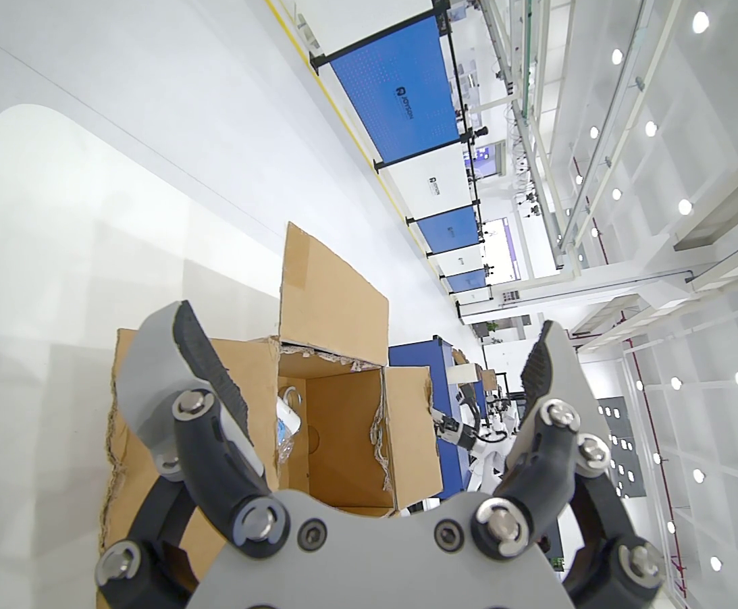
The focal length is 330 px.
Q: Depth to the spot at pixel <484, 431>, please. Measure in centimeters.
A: 78.7
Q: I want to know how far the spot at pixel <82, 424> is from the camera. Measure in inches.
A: 10.7
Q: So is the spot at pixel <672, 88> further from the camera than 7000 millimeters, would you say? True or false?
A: False
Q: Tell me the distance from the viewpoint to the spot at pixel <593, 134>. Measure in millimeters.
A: 5651
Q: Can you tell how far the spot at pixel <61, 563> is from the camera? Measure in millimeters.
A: 228
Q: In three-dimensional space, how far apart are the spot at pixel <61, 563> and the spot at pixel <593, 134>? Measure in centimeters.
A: 772.5
